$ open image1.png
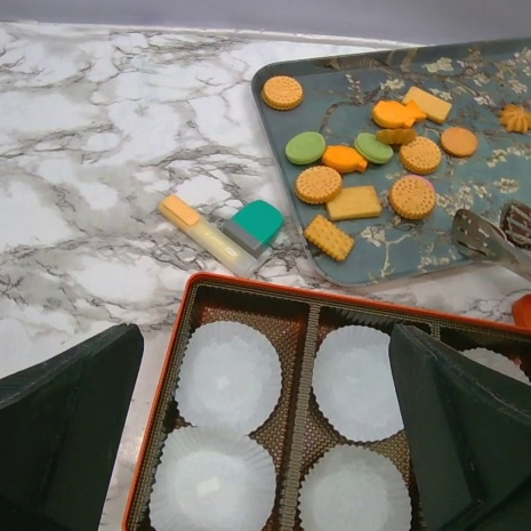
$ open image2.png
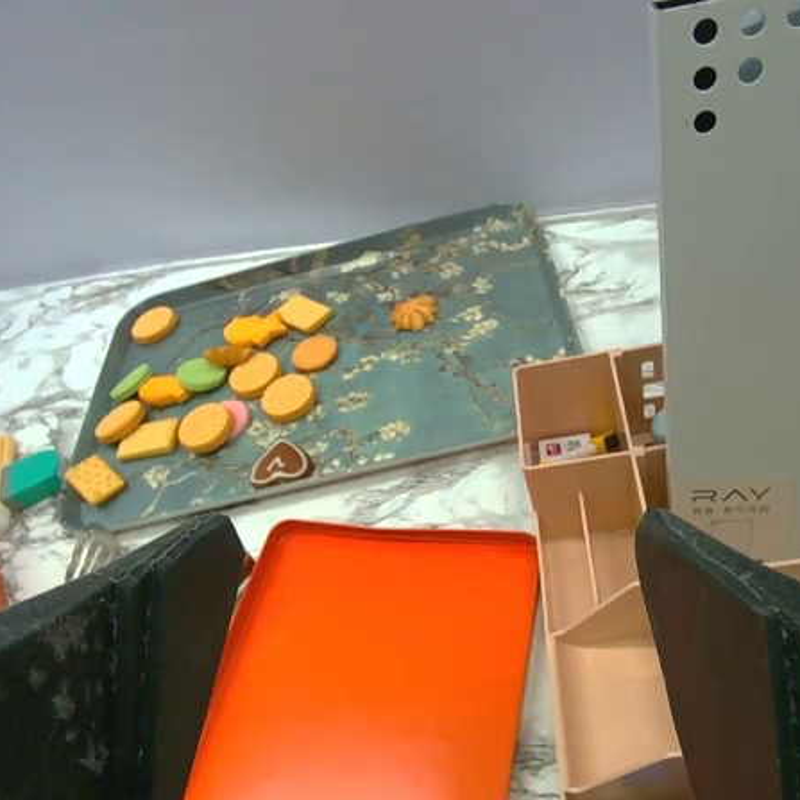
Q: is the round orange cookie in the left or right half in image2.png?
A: left
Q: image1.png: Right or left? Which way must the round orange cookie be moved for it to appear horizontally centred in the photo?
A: left
